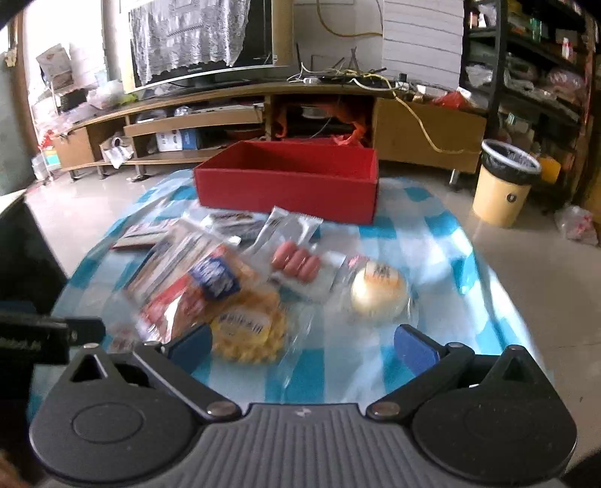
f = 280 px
Camera distance of the table at column 443, row 233? (in millimeters) Tell me briefly.
=> Around 376 mm.
quick q: the lined bin at column 505, row 182 farther from cam than the red box at column 286, row 192? Yes or no?
=> yes
What's the z-distance of the wrapped round bun at column 379, row 287 from the camera? (in millimeters) Tell me briefly.
=> 262 mm from the camera.
Depth estimate for the round waffle pack at column 248, row 329, please. (in millimeters) Tell me briefly.
=> It's 245 mm away.
